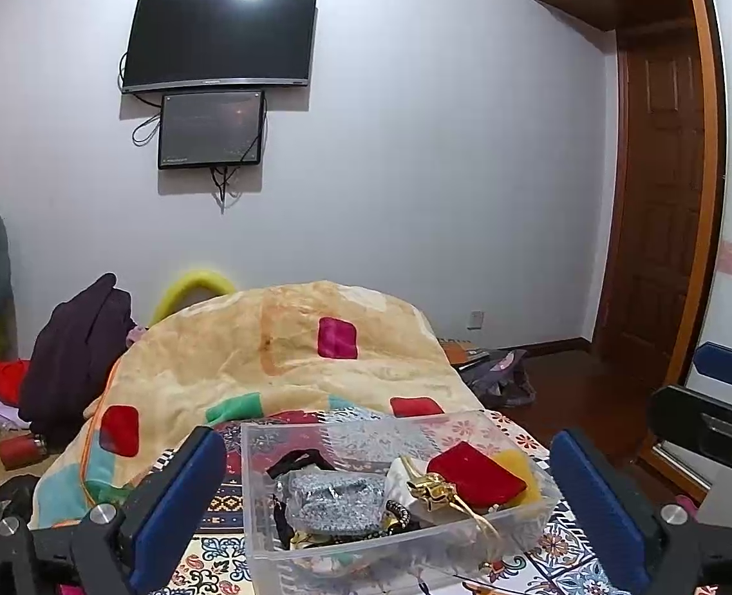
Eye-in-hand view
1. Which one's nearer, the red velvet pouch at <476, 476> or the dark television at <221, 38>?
red velvet pouch
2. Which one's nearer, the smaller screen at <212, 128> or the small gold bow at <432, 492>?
small gold bow
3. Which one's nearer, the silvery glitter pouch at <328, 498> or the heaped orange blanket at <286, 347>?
silvery glitter pouch
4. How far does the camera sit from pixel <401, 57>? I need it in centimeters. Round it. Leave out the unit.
147
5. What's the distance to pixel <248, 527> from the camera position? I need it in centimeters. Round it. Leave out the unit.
22
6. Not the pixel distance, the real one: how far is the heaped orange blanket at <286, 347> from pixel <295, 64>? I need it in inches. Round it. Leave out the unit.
44
